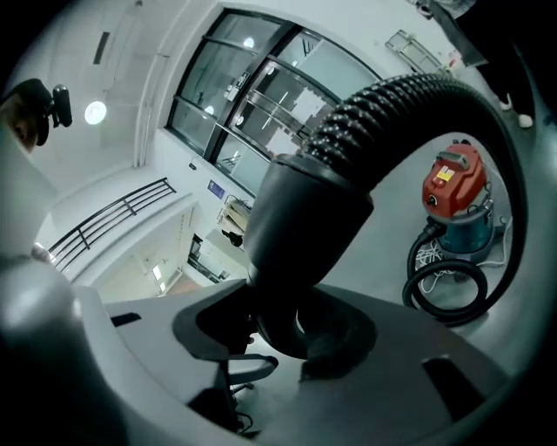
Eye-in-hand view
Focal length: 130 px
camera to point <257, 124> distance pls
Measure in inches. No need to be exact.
90 inches
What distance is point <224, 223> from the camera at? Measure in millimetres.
3011 millimetres
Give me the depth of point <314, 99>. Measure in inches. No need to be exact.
71 inches
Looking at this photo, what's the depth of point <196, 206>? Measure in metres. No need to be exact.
3.46 metres
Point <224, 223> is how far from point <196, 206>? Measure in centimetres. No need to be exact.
123 centimetres
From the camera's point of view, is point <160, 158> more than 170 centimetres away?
Yes
